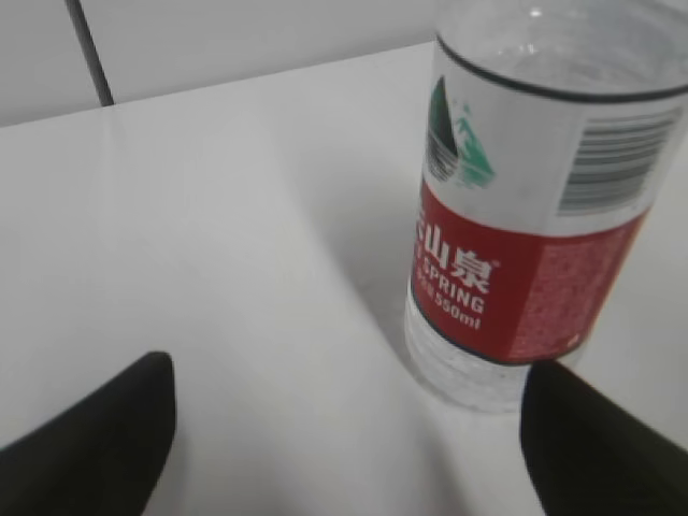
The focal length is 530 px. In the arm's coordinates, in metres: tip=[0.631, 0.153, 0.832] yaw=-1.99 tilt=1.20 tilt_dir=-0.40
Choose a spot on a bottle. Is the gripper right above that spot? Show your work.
Bottle: at (527, 238)
Where the gripper would land: (358, 499)
Offset right in the image ~ 0.041 m
Offset up in the image ~ 0.025 m
Image right, in the arm's axes = (cos(yaw), sin(yaw)) = (cos(-1.99), sin(-1.99)) = (-0.407, -0.913)
Image up, in the arm's axes = (-sin(yaw), cos(yaw)) = (0.913, -0.407)
Move = offset right * image right + offset up * image up = 0.041 * (-0.407, -0.913) + 0.025 * (0.913, -0.407) = (0.006, -0.048) m
Target = tip + move = (0.631, 0.153) + (0.006, -0.048) = (0.637, 0.105) m
Distance to move = sqrt(0.006**2 + (-0.048)**2) = 0.048 m
Lined up (within 0.02 m)? 0.048 >= 0.02, so no
